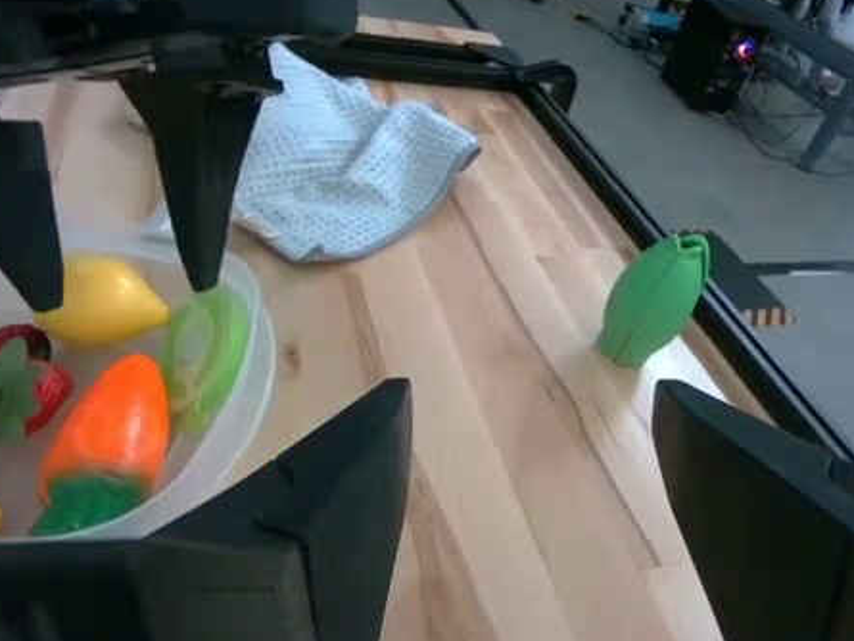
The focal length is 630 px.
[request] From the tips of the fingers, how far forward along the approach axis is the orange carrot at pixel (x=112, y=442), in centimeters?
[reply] 9.8 cm
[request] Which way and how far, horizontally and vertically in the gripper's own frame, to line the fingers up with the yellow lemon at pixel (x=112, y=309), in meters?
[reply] 0.185 m left and 0.050 m down
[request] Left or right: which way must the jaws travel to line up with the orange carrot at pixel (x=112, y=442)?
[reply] left
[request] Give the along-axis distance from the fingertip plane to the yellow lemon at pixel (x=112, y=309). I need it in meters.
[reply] 0.171 m
